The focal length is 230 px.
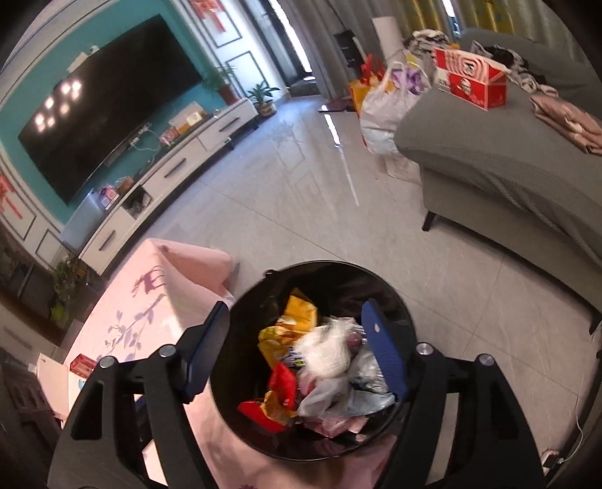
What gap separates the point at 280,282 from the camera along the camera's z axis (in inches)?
11.42

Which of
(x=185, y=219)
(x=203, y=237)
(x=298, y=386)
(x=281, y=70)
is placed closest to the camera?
(x=298, y=386)

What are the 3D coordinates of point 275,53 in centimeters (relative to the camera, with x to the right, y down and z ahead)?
(-25.7, -217.4, 197.6)

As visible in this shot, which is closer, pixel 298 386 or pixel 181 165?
pixel 298 386

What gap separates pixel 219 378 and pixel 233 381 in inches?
0.91

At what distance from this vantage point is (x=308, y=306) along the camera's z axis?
0.976ft

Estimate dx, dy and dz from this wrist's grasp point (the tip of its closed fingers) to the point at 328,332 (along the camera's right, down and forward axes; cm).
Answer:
(3.4, 6.7, 12.7)

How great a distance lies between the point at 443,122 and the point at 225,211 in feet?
3.85

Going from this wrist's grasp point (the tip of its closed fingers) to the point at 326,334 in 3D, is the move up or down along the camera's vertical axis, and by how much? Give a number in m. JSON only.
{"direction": "down", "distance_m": 0.068}

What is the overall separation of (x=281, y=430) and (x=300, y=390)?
60 millimetres

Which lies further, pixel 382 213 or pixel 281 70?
pixel 281 70

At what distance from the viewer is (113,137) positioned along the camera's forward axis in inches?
53.21

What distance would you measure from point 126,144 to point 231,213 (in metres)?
1.36

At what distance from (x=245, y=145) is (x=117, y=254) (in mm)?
1499

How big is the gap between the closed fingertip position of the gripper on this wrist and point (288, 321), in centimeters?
18.1

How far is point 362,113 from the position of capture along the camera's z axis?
0.75 m

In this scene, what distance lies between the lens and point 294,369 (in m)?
0.27

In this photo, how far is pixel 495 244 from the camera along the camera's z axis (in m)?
0.56

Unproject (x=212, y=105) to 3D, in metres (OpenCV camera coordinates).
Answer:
(-0.835, -1.354, 1.856)

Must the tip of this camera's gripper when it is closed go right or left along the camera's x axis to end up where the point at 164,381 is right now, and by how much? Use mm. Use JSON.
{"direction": "left", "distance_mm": 45}

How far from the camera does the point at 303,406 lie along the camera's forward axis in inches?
7.82

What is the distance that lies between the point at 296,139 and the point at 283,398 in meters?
1.61

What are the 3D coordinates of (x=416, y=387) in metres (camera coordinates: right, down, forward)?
(0.038, 0.046, 0.057)

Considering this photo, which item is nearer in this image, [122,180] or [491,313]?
[491,313]

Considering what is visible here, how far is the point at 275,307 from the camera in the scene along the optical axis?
311mm

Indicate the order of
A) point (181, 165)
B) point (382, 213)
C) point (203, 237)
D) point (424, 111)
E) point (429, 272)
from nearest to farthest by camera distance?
point (424, 111) → point (429, 272) → point (382, 213) → point (203, 237) → point (181, 165)

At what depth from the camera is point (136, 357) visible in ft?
0.98
